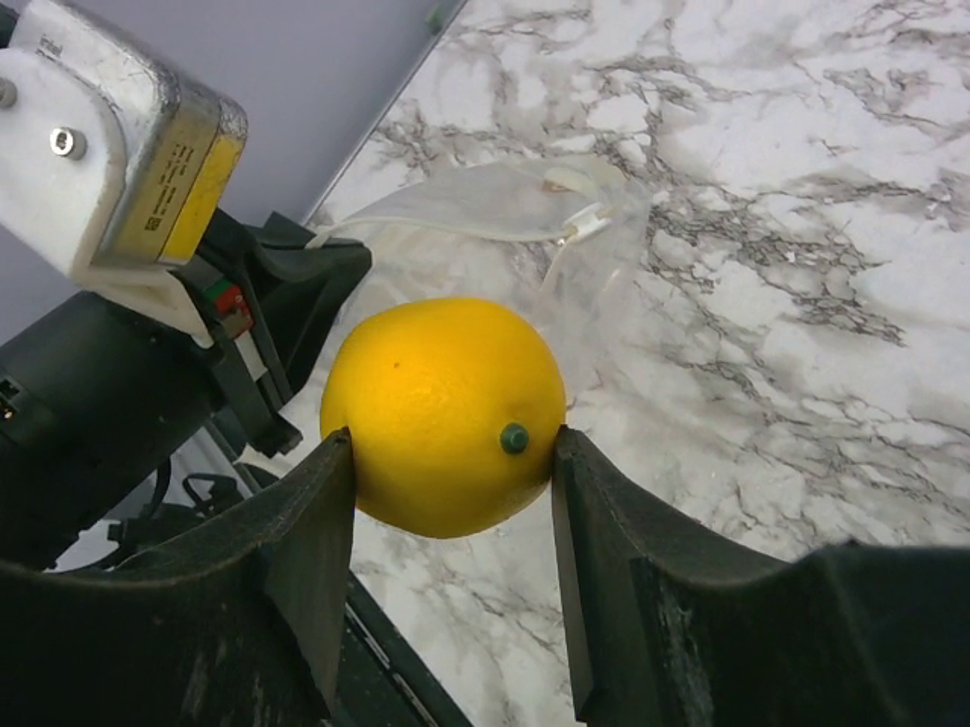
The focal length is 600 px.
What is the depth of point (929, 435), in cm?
34.4
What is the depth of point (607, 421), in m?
0.438
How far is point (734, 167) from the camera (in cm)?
45.1
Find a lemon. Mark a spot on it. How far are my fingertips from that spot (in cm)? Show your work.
Where the fingertips would meet: at (466, 445), depth ≈ 14.9 cm
Lemon: at (446, 390), depth ≈ 12.9 cm
Ahead = object depth − fingertip depth = 12.9 − 14.9 = -2.0 cm
Right of the fingertips ≈ -0.4 cm
Down from the fingertips ≈ -1.5 cm
Straight-line distance = √(ahead² + right² + down²) = √((-2.0)² + (-0.4)² + (-1.5)²) = 2.5 cm
